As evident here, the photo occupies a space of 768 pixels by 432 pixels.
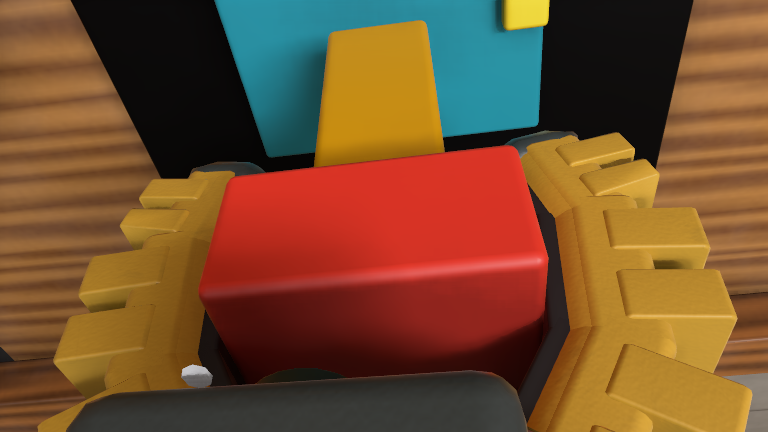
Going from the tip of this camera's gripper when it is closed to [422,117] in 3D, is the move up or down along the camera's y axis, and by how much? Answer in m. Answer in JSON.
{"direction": "up", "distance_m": 0.025}

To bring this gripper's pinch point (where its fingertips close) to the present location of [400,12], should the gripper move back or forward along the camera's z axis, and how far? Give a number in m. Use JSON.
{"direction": "forward", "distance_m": 0.074}

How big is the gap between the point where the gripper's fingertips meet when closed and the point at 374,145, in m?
0.018

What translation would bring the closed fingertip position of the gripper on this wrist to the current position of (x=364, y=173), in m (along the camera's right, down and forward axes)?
(-0.004, -0.010, -0.027)

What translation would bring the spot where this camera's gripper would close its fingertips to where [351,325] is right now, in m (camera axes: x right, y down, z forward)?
(-0.006, 0.014, -0.037)

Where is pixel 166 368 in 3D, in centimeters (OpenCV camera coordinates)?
(-3.3, 2.3, 9.1)

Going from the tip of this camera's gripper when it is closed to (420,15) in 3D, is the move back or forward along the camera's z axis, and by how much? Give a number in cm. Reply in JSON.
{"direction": "forward", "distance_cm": 7.5}

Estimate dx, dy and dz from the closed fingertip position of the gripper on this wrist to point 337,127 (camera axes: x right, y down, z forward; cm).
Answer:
(-1.1, -2.3, 0.5)

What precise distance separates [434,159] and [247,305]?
3.9 centimetres

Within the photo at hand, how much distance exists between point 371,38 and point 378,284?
9.6 centimetres

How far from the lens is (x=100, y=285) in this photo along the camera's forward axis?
0.342 feet

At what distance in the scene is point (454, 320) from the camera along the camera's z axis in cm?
9.3

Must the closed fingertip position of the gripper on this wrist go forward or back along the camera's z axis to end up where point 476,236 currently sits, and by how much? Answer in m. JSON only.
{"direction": "back", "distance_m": 0.041}

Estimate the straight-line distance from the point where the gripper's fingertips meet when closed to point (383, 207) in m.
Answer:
0.034

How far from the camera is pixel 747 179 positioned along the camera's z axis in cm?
31.7

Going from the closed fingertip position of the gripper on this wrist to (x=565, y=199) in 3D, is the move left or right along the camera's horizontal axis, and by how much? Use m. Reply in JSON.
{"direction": "right", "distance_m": 0.031}

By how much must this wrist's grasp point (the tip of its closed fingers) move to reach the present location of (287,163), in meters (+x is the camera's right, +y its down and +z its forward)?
(-0.047, -0.028, 0.157)

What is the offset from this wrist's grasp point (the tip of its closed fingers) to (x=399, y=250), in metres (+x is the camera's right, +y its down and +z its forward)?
(0.001, 0.002, -0.041)

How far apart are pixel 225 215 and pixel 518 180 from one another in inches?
1.90

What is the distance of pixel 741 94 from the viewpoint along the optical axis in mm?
281
